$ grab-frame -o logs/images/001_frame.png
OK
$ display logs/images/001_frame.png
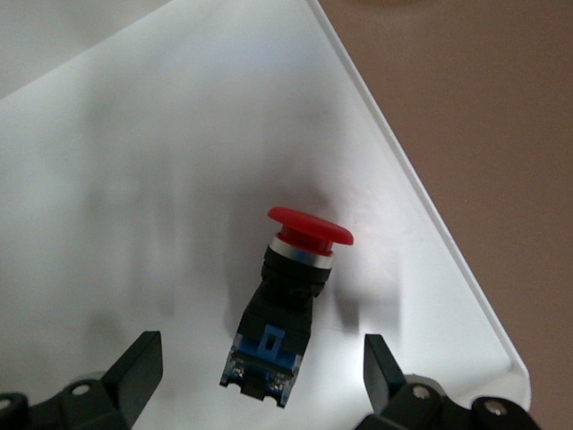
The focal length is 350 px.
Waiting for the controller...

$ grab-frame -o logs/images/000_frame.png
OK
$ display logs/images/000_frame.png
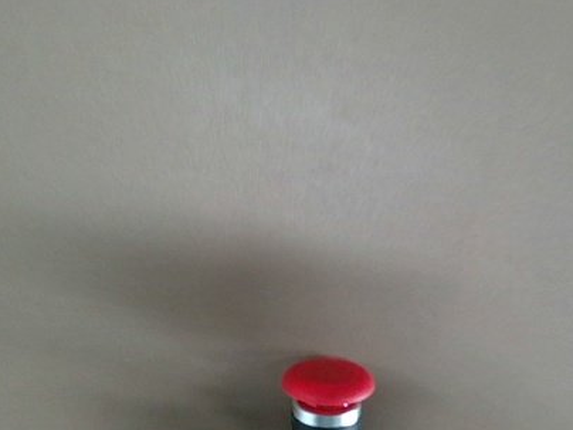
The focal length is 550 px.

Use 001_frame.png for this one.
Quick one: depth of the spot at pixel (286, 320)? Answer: It's about 14.0 cm away.
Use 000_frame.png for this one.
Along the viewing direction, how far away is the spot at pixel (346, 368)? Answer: 23.5 cm or so.
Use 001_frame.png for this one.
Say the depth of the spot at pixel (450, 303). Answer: Close to 16.9 cm.
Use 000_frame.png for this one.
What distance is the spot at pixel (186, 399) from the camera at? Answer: It's roughly 24.6 cm from the lens.
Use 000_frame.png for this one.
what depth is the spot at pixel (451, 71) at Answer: About 24.1 cm from the camera.
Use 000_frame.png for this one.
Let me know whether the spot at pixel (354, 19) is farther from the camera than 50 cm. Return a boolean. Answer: False
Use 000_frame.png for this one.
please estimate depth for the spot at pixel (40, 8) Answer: It's 23.9 cm away.
